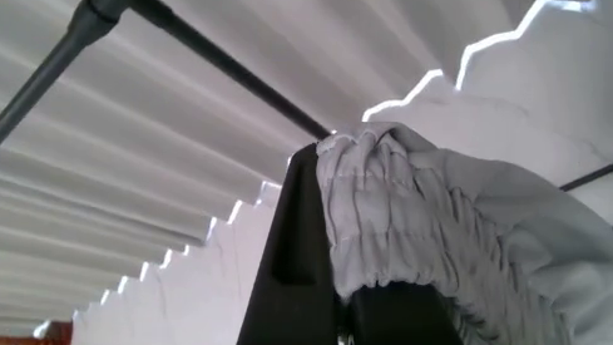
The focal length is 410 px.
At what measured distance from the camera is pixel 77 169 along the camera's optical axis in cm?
143.6

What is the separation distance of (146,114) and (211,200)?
562 millimetres

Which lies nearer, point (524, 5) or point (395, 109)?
point (524, 5)

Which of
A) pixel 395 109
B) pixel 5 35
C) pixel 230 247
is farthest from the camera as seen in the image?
pixel 230 247

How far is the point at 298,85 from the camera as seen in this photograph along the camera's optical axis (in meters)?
1.383

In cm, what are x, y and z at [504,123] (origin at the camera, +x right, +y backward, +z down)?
(61.2, -127.8, -15.2)

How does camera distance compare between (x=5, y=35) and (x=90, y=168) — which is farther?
(x=90, y=168)

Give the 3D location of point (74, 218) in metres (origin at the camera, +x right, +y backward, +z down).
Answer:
(-0.951, -1.629, 0.191)

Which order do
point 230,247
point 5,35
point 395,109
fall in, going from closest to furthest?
point 5,35, point 395,109, point 230,247

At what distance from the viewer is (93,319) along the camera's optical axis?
7.772 ft

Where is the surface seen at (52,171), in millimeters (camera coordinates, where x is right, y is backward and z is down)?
(-903, -1402, -4)

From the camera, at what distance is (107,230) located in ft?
5.712

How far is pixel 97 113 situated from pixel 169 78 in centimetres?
27.0

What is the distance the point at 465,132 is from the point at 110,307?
2099 mm

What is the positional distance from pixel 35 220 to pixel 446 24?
1.679 m

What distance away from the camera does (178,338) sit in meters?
1.843

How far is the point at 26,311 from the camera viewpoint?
2.235 meters

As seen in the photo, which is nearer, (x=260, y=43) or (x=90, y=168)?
(x=260, y=43)

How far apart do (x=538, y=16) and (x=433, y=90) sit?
1.270ft

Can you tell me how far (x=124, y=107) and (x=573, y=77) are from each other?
1.370 meters

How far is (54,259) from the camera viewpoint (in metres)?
1.846

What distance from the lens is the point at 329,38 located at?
126.7 centimetres

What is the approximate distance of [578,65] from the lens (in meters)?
1.202
